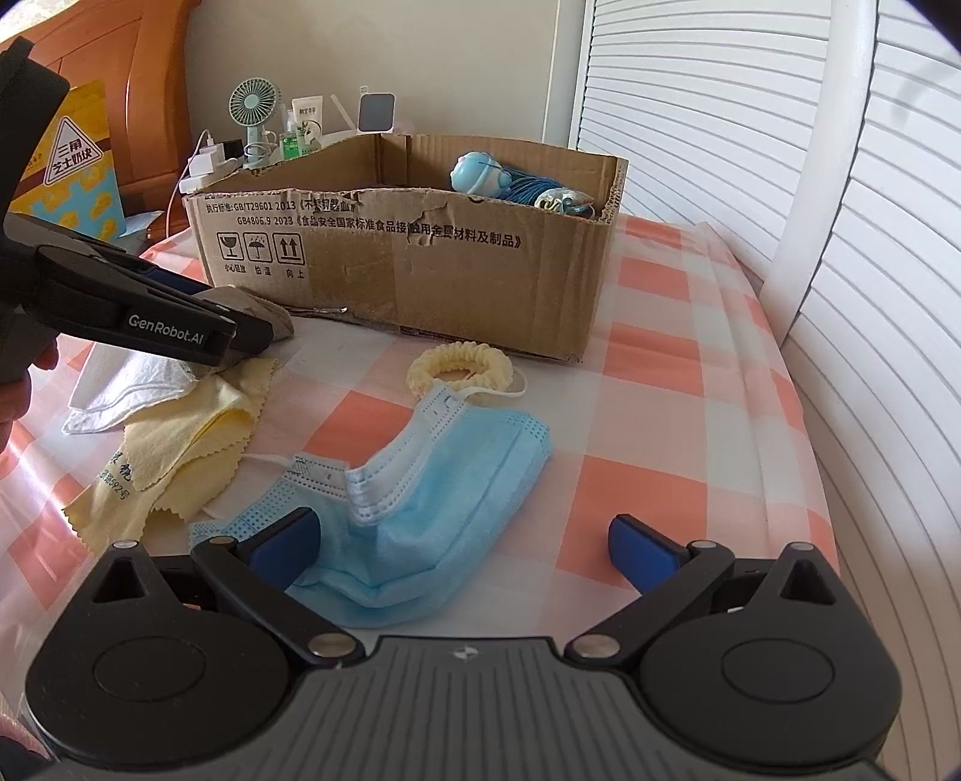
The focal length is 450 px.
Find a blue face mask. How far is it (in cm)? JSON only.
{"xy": [421, 511], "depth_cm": 14.2}
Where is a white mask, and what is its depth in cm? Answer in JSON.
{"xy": [127, 385], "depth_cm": 18.3}
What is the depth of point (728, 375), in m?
0.230
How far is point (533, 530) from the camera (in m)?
0.156
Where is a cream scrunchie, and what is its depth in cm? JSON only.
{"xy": [460, 370], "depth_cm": 21.4}
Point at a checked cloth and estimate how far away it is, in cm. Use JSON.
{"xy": [661, 421], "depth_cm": 20.0}
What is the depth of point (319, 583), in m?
0.130
